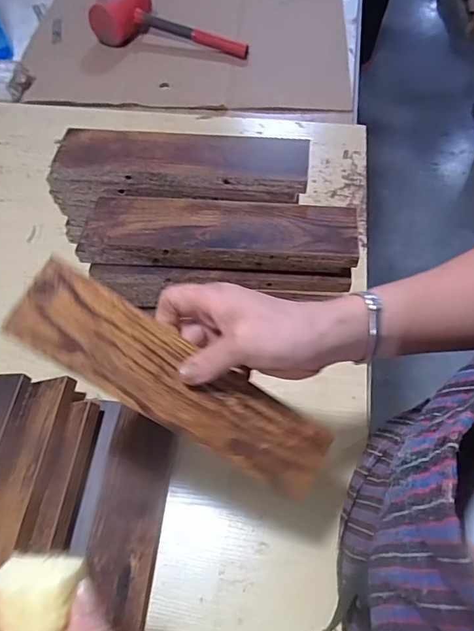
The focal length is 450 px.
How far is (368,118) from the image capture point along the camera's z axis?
2.336m

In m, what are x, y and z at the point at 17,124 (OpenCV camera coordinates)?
(-0.375, -0.327, 0.798)

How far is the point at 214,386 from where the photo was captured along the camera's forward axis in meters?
0.325

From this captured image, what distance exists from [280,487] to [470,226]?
1847 mm

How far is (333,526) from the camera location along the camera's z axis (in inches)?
16.58

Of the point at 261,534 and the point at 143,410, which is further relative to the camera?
the point at 261,534

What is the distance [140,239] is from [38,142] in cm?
47.7

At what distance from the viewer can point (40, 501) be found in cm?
41.7

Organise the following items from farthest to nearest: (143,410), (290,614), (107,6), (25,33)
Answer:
1. (25,33)
2. (107,6)
3. (290,614)
4. (143,410)

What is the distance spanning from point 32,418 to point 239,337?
295mm

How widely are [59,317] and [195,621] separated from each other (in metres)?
0.295

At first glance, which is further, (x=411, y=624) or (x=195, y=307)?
(x=195, y=307)

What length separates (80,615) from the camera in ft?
0.754

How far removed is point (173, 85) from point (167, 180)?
64.5 cm

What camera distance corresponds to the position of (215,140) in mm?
459

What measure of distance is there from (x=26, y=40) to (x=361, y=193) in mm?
819

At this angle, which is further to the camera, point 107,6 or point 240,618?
point 107,6

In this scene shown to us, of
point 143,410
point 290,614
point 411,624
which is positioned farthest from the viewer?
point 290,614

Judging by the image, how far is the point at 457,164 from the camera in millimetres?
2040

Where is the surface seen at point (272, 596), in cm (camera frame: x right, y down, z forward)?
(3.2, 25.6, 39.5)

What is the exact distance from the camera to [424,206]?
1.921m

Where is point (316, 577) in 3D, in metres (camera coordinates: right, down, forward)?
(0.074, 0.242, 0.400)

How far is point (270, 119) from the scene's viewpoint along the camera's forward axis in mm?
779
